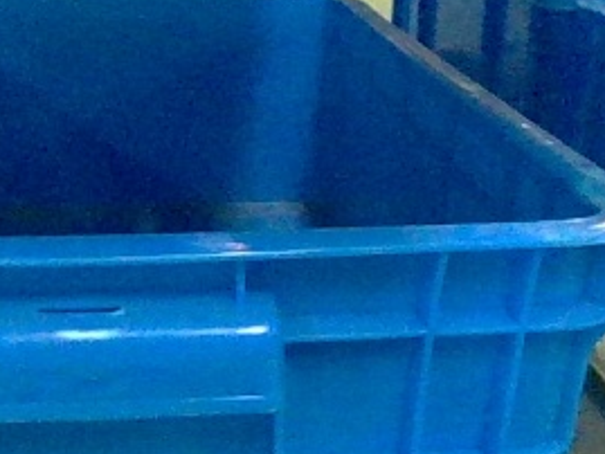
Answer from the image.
Estimate depth: the surface at (381, 407).
0.267 m.
The surface at (511, 147) — depth?
The surface at (511, 147) sits about 0.346 m away.
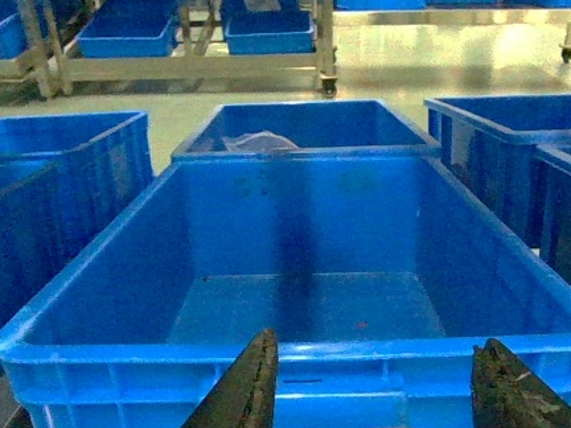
Estimate depth: the surface at (512, 242).
0.390 m.
The surface at (11, 293) — depth?
The surface at (11, 293) sits about 0.597 m away.
